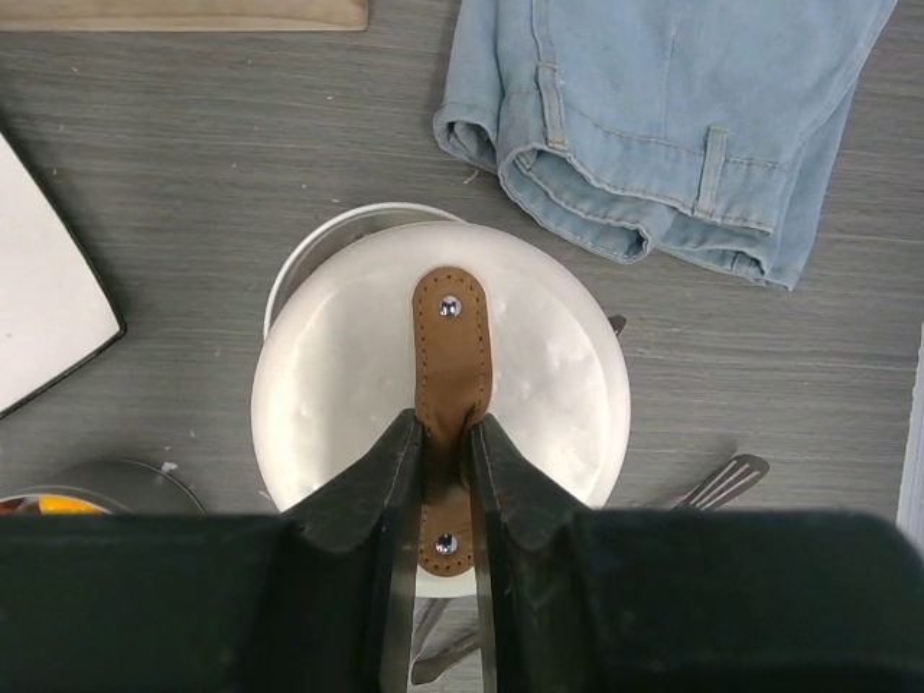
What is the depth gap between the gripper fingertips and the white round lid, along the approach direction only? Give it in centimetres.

0.9 centimeters

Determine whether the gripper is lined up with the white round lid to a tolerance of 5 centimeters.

Yes

